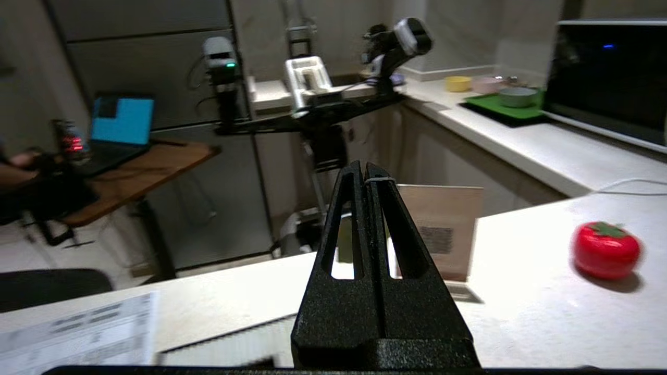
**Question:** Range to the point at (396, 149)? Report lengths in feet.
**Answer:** ~5.7 ft.

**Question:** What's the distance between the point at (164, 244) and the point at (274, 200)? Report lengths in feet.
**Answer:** ~2.2 ft.

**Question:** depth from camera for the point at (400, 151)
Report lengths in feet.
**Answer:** ~5.6 ft.

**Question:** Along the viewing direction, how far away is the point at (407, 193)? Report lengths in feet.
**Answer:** ~1.4 ft.

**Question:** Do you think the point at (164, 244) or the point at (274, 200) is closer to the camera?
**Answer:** The point at (164, 244).

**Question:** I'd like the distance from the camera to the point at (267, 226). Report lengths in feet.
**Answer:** ~6.4 ft.

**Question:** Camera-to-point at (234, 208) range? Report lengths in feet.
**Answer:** ~6.0 ft.

